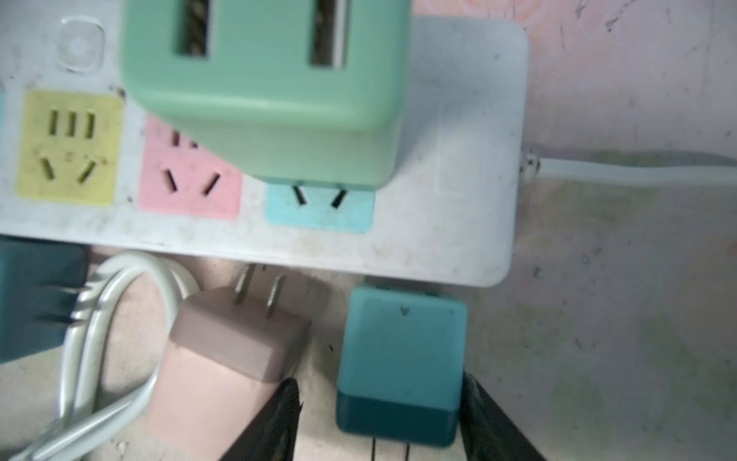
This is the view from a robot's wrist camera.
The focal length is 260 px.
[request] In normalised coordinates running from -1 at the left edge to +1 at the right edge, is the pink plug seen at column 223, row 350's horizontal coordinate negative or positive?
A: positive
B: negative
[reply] B
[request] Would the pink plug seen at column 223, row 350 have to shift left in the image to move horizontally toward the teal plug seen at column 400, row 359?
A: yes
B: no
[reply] B
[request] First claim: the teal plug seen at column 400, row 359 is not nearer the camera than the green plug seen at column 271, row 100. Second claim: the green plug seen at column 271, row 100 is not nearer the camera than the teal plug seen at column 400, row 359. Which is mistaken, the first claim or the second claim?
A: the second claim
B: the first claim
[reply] A
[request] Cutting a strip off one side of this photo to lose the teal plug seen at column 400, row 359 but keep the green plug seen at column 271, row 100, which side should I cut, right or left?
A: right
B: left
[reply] A
